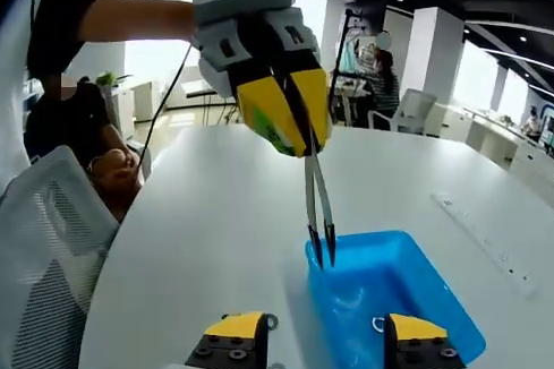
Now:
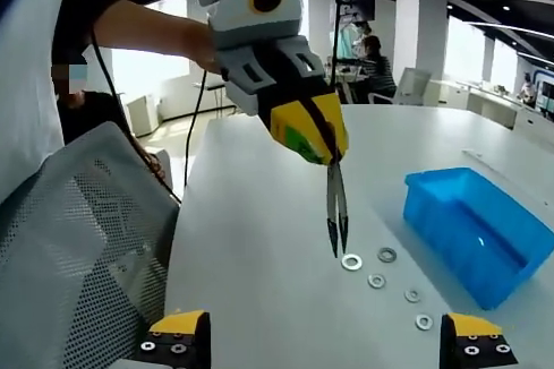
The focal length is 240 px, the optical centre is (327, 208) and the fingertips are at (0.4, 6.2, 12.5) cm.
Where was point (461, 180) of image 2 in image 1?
[393, 245]
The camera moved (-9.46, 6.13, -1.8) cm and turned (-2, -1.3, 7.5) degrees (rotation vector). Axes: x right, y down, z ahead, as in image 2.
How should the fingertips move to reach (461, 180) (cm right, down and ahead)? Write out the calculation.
Match in image 1: (393, 245)
Lens distortion: too large to triangulate
Estimated depth ~ 29.1 cm
Right of the camera ~ 18.4 cm
Down from the camera ~ -3.9 cm
Offset = (right, down, depth) - fingertips = (18.4, -3.9, 29.1) - (0.4, 6.2, 12.5) = (18.0, -10.1, 16.6) cm
Would closing now pinch that exact spot? no
